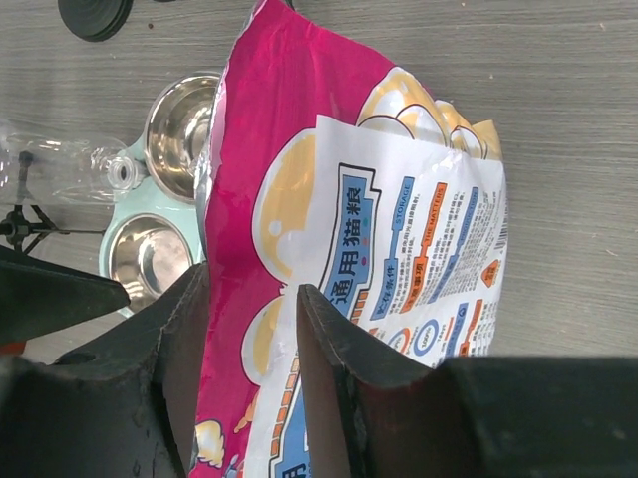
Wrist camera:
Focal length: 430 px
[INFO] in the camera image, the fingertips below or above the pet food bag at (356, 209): Below.
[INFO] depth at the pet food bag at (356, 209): 17.7 cm.
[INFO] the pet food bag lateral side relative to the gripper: Right.
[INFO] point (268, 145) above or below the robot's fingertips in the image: Above.
